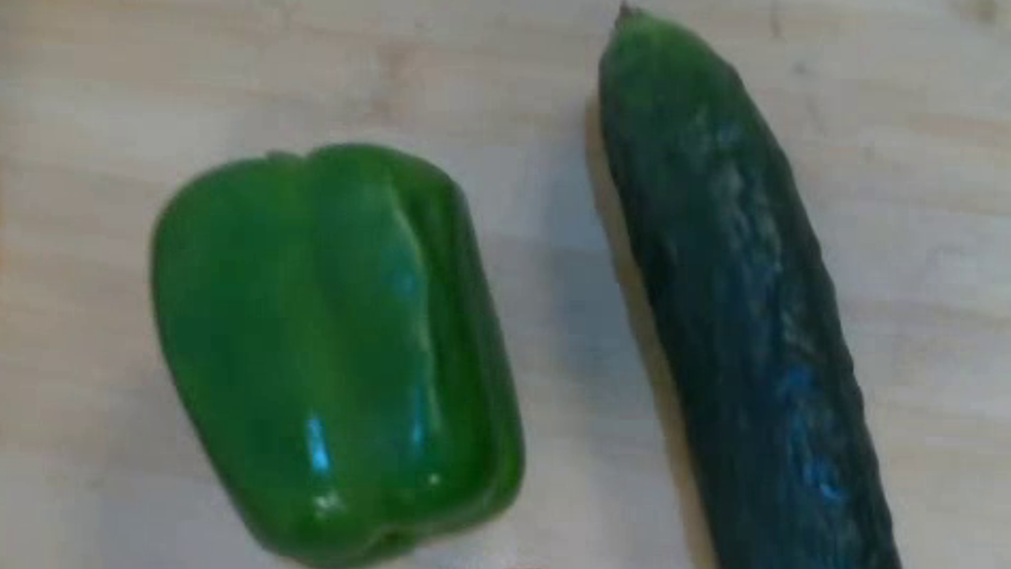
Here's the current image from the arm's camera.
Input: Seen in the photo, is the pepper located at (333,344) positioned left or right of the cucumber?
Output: left
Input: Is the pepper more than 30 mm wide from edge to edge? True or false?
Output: True
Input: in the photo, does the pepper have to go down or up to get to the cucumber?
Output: up
